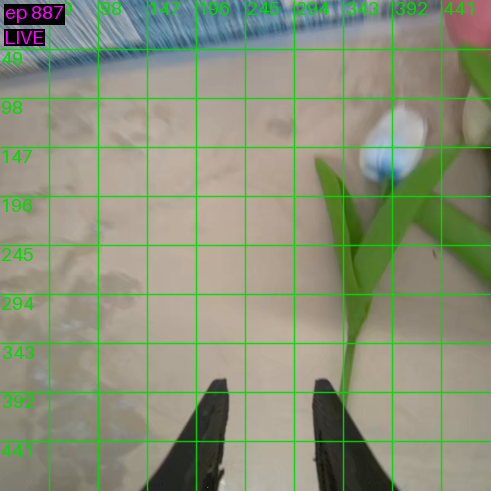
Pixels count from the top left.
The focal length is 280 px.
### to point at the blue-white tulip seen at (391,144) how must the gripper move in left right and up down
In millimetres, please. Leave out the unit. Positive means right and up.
(71, 63)

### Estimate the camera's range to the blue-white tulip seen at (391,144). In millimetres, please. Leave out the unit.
156

